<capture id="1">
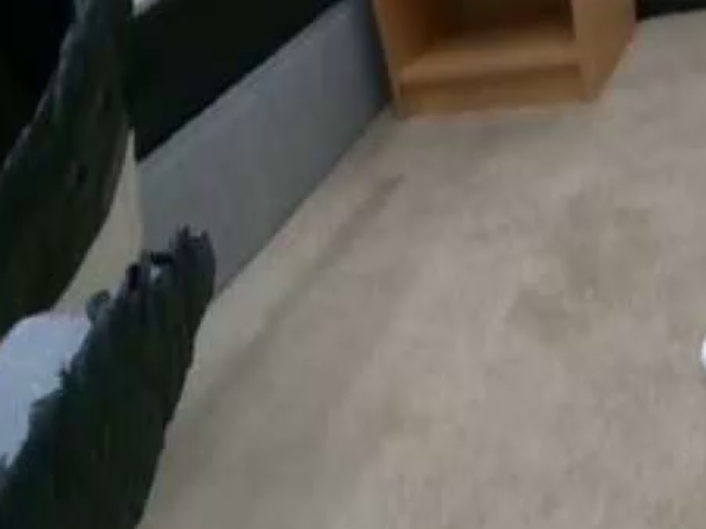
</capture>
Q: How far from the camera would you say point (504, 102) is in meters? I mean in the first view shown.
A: 1.39 meters
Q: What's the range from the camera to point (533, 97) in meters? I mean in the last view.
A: 1.35 meters
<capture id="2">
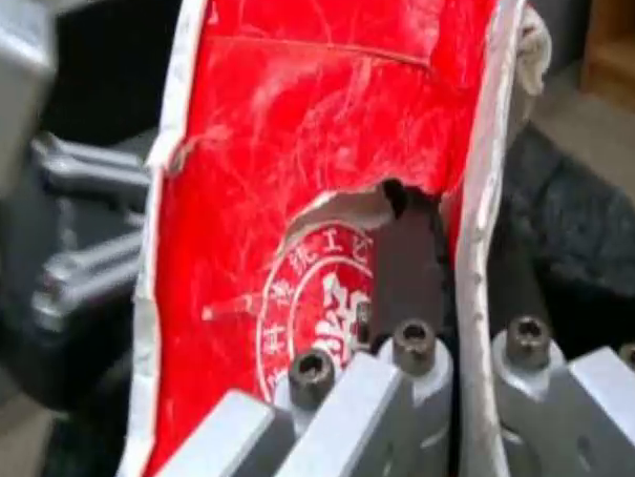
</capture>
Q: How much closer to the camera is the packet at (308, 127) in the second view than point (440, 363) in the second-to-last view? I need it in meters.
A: 0.76 meters
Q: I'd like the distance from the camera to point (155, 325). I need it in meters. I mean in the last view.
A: 0.12 meters
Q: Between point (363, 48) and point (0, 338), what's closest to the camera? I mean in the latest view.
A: point (363, 48)
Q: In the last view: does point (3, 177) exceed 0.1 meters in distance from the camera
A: yes
